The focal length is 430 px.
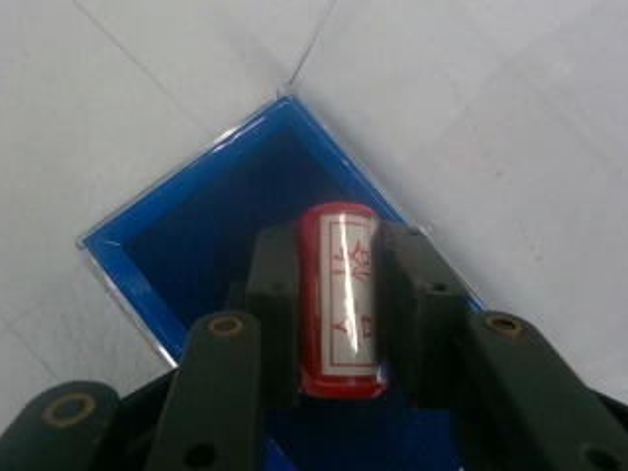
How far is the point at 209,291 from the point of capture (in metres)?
0.130

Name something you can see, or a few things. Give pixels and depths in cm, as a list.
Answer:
- blue tray (179, 230): 13.2 cm
- red stamp (340, 299): 8.7 cm

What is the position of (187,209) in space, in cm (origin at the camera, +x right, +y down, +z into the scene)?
(-4.0, -0.8, 13.3)

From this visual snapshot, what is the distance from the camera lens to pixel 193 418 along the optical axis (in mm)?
51

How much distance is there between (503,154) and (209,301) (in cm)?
12.6

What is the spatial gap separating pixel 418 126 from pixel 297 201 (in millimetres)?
63

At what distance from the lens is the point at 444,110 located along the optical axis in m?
0.172

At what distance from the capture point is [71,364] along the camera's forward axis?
0.439ft

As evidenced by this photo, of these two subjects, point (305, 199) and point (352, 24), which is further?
point (352, 24)

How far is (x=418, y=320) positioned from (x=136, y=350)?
0.101m

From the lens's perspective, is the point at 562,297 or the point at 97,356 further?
the point at 562,297

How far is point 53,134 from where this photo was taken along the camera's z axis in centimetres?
14.8

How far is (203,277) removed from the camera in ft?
0.427

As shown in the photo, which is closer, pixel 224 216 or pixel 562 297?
pixel 224 216

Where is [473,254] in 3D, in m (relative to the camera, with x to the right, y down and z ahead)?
(0.059, 0.007, 0.161)

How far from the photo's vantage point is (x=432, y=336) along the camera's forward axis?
75 millimetres

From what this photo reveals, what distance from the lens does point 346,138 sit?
163mm

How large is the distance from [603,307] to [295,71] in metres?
0.148
